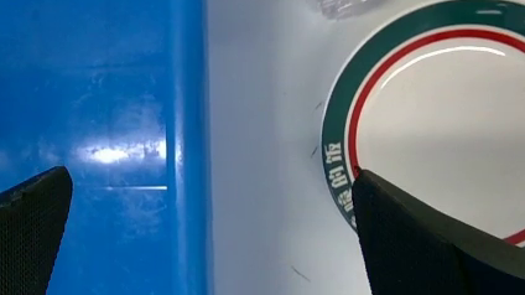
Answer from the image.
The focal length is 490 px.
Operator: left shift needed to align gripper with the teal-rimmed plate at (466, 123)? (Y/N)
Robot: N
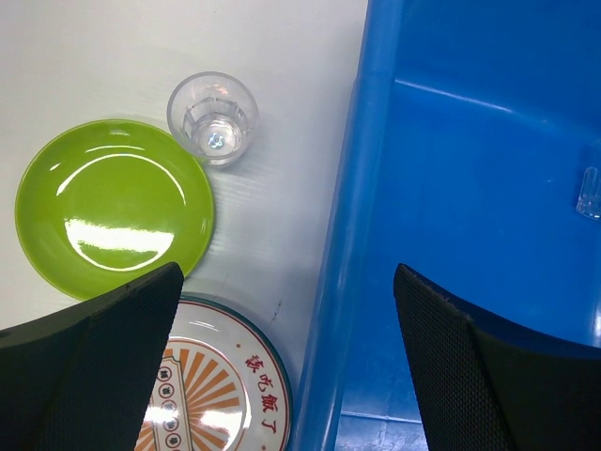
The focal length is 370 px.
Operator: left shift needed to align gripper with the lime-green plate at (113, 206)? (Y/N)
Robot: Y
